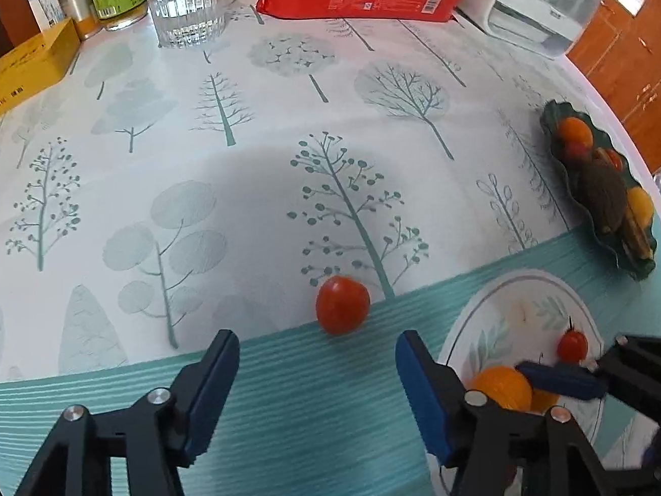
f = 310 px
Always grabbing the rightmost remaining item in view, which of the orange located at (x=502, y=385) or the red tomato located at (x=342, y=305) gets picked second?
The red tomato.
If the arm must approach the small tomato located at (x=571, y=345) from the side without crossing over the red tomato located at (x=342, y=305) in the image, should it come from the right or left?
Right.
